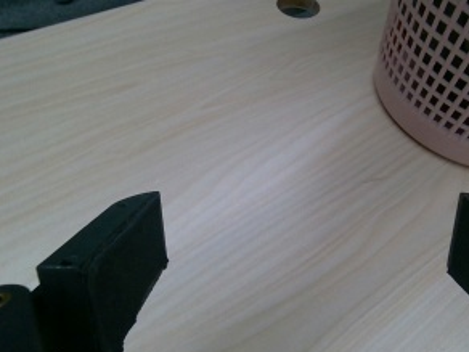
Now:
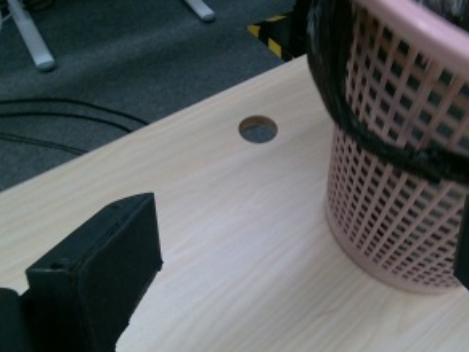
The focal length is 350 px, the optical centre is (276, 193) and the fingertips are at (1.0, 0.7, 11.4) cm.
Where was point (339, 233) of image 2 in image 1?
[391, 103]
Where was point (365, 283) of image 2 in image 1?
[418, 156]
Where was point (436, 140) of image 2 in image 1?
out of view
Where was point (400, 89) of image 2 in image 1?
out of view
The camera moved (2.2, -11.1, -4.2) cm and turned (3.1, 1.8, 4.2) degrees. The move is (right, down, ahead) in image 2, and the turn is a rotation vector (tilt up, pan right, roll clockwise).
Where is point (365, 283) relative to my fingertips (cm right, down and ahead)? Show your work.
In image 1: (418, 156)
Lens distortion: small
With the camera's turn undone = (418, 156) rotated by (-3.1, -1.8, -4.2) degrees = (402, 166)
Disparity in y = 166 - 283 = -117 px
Pixels from centre = 166 - 193 = -27 px
Depth = (focal length * move down - pixels from centre * move ahead) / disparity = (350 * (-11.1) - (-27) * (-4.2)) / (-117) = (-3885 - 113.4) / (-117) = -3998.4 / (-117) = 34.2 cm
Right of the camera = (x - centre x) * depth / focal length = (365 - 276) * 34.2 / 350 = 8.7 cm
Down from the camera = (y - centre y) * depth / focal length = (283 - 193) * 34.2 / 350 = 8.8 cm
Offset = (right, down, depth) - fingertips = (8.7, 8.8, 34.2) - (1.0, 0.7, 11.4) = (7.7, 8.1, 22.8) cm
Would the fingertips close on that exact spot? no
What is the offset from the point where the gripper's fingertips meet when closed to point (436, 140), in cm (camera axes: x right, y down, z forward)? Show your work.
In image 1: out of view, so can't triangulate
Depth by eye ≈ 16.9 cm
Right of the camera = (x - centre x) * depth / focal length = (436 - 276) * 16.9 / 350 = 7.7 cm
Down from the camera = (y - centre y) * depth / focal length = (140 - 193) * 16.9 / 350 = -2.6 cm
Offset = (right, down, depth) - fingertips = (7.7, -2.6, 16.9) - (1.0, 0.7, 11.4) = (6.7, -3.3, 5.5) cm
Would the fingertips close on that exact spot? no
